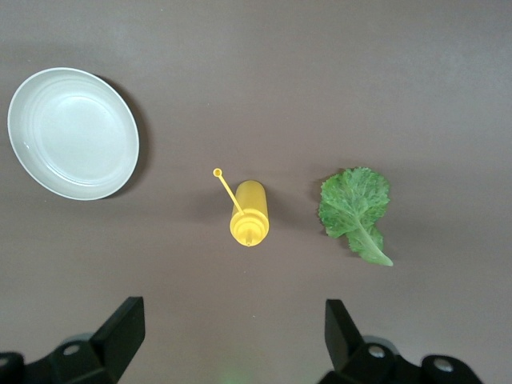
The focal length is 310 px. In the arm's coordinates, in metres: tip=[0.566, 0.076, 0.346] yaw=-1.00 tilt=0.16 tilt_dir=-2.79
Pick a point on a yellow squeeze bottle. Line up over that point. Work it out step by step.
Yellow squeeze bottle: pixel (250, 226)
Where the gripper would land: (256, 172)
Error right in the picture ≈ -0.003 m
Error up in the picture ≈ -0.033 m
Picture right, in the arm's axes = (cos(yaw), sin(yaw)) = (cos(-1.00), sin(-1.00)) = (0.540, -0.841)
Picture up, in the arm's axes = (-sin(yaw), cos(yaw)) = (0.841, 0.540)
Move = error right × picture right + error up × picture up = -0.003 × (0.540, -0.841) + (-0.033) × (0.841, 0.540) = (-0.029, -0.015) m
New position = tip + move = (0.566, 0.076) + (-0.029, -0.015) = (0.537, 0.061) m
Distance to move = √((-0.029)² + (-0.015)²) = 0.033 m
Already lined up (within 0.02 m)? 0.033 ≥ 0.02, so no
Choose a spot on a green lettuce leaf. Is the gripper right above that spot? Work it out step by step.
Green lettuce leaf: pixel (354, 200)
Where the gripper would land: (256, 172)
Error right in the picture ≈ 0.156 m
Error up in the picture ≈ -0.042 m
Picture right, in the arm's axes = (cos(yaw), sin(yaw)) = (cos(-1.00), sin(-1.00)) = (0.540, -0.841)
Picture up, in the arm's axes = (-sin(yaw), cos(yaw)) = (0.841, 0.540)
Move = error right × picture right + error up × picture up = 0.156 × (0.540, -0.841) + (-0.042) × (0.841, 0.540) = (0.049, -0.154) m
New position = tip + move = (0.566, 0.076) + (0.049, -0.154) = (0.615, -0.078) m
Distance to move = √(0.049² + (-0.154)²) = 0.162 m
Lined up (within 0.02 m)? 0.162 ≥ 0.02, so no
